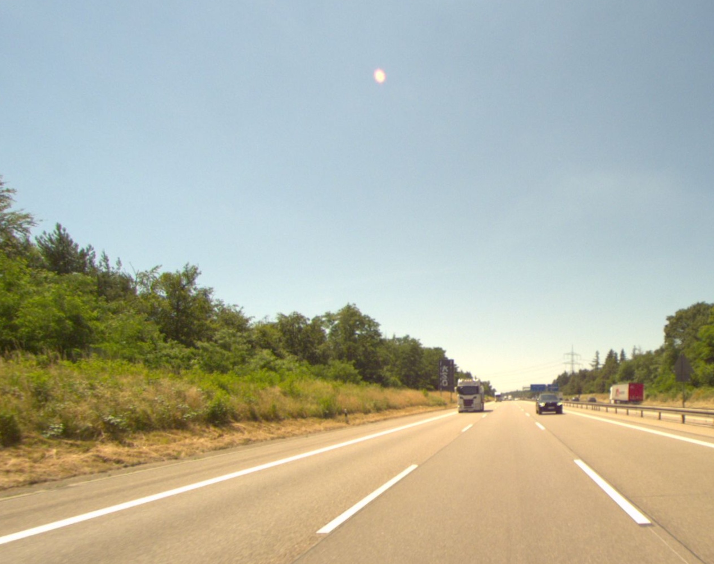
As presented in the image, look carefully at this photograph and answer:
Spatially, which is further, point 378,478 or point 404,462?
point 404,462

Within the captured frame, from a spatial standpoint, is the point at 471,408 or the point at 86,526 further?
the point at 471,408

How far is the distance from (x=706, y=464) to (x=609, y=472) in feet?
7.39

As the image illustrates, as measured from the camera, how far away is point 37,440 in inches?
586

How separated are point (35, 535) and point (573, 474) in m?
8.62

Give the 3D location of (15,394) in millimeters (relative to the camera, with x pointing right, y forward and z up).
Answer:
(-8457, 16075, -3192)

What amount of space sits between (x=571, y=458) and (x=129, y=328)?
2810 centimetres

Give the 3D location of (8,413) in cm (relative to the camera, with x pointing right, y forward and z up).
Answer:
(-807, 1493, -345)

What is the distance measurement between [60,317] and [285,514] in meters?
24.8

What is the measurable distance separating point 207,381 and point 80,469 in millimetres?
10974

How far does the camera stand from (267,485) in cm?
1095

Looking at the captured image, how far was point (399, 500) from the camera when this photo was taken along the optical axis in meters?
8.07

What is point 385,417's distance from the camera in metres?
41.1

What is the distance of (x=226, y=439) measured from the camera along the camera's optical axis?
68.1ft

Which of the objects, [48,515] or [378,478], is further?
[378,478]

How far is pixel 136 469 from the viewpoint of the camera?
48.9 ft

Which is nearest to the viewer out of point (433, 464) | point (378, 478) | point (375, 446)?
point (378, 478)

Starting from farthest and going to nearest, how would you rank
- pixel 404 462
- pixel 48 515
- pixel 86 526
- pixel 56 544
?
pixel 404 462 → pixel 48 515 → pixel 86 526 → pixel 56 544

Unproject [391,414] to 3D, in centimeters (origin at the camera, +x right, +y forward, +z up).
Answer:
(300, 4410, -1138)

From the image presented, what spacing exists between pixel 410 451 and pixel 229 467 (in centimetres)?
510

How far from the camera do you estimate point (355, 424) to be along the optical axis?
32541 mm

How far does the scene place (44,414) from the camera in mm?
16033

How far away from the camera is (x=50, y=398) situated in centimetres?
1701
